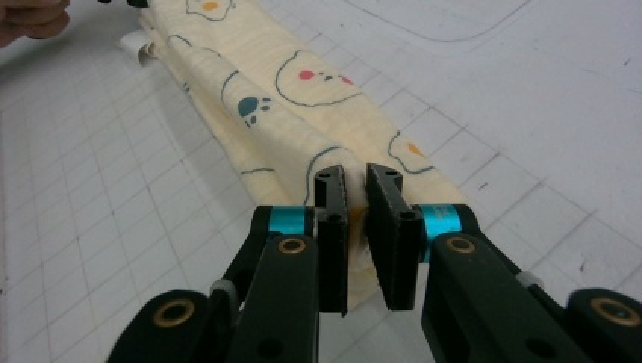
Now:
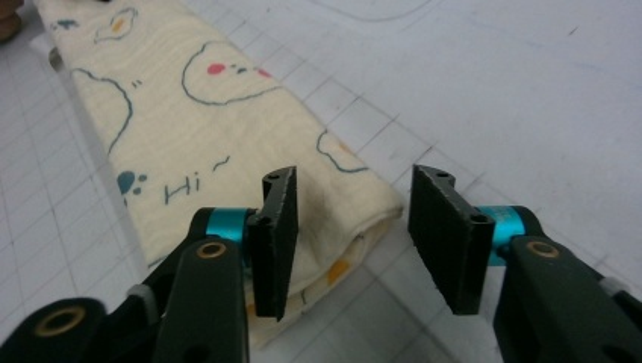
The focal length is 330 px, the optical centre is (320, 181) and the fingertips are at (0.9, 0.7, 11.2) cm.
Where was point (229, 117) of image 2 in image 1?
[316, 117]
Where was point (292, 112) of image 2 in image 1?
[370, 117]
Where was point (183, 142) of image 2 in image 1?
[277, 135]
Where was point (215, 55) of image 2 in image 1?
[305, 62]
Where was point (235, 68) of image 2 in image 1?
[323, 75]
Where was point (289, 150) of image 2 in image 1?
[364, 151]
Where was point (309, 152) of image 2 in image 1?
[381, 154]
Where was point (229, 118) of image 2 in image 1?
[315, 119]
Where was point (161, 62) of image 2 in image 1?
[256, 61]
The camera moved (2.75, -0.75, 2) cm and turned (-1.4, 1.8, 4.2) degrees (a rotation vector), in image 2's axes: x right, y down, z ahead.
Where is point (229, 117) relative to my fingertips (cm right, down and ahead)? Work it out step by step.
Match in image 1: (316, 117)
Lens distortion: small
Corrected for the turn = (316, 117) rotated by (1.4, -1.8, -4.2) degrees = (301, 109)
Disparity in x = 301 − 229 = 72 px
Pixels from centre = 301 − 320 = -19 px
Depth = (focal length × move right − pixels from centre × move ahead) / disparity = (330 × 2.75 − (-19) × 2) / 72 = (907.5 − (-38)) / 72 = 945.5 / 72 = 13.1 cm
Right of the camera = (x − centre x) × depth / focal length = (229 − 320) × 13.1 / 330 = -3.6 cm
Down from the camera = (y − centre y) × depth / focal length = (117 − 181) × 13.1 / 330 = -2.5 cm
Offset = (right, down, depth) − fingertips = (-3.6, -2.5, 13.1) − (0.9, 0.7, 11.2) = (-4.5, -3.2, 1.9) cm
Between the fingers? no
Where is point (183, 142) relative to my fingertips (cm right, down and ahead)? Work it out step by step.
Match in image 1: (277, 135)
Lens distortion: small
Corrected for the turn = (277, 135) rotated by (1.4, -1.8, -4.2) degrees = (263, 130)
Disparity in x = 263 − 183 = 80 px
Pixels from centre = 263 − 320 = -57 px
Depth = (focal length × move right − pixels from centre × move ahead) / disparity = (330 × 2.75 − (-57) × 2) / 80 = (907.5 − (-114)) / 80 = 1021.5 / 80 = 12.8 cm
Right of the camera = (x − centre x) × depth / focal length = (183 − 320) × 12.8 / 330 = -5.3 cm
Down from the camera = (y − centre y) × depth / focal length = (142 − 181) × 12.8 / 330 = -1.5 cm
Offset = (right, down, depth) − fingertips = (-5.3, -1.5, 12.8) − (0.9, 0.7, 11.2) = (-6.2, -2.2, 1.6) cm
Between the fingers? no
